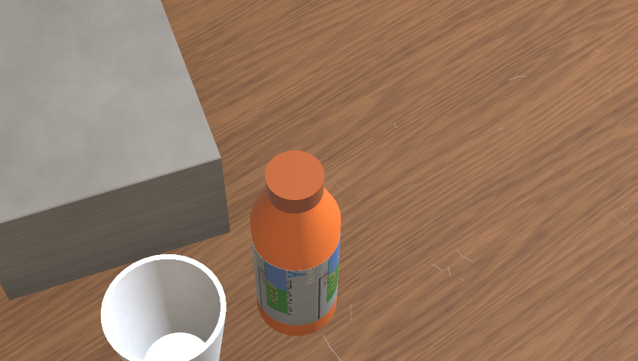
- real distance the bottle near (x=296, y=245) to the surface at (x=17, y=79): 0.21 m
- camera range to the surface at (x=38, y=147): 0.61 m
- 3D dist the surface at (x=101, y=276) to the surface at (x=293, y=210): 0.18 m
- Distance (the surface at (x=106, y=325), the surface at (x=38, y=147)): 0.12 m
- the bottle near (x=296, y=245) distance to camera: 0.55 m
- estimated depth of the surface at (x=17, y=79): 0.64 m
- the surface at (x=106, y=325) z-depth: 0.56 m
